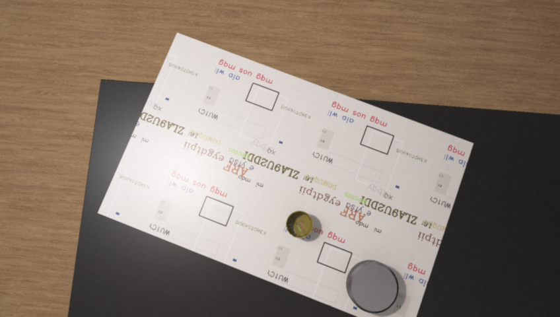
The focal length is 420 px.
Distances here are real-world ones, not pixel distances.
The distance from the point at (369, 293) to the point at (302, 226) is 158 mm.
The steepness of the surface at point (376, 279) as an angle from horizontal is 0°.
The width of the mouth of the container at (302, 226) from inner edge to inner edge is 44 mm.
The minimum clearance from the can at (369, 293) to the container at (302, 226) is 97 mm.
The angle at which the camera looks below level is 82°.
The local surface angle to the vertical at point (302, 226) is 90°.
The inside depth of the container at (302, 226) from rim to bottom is 28 mm.
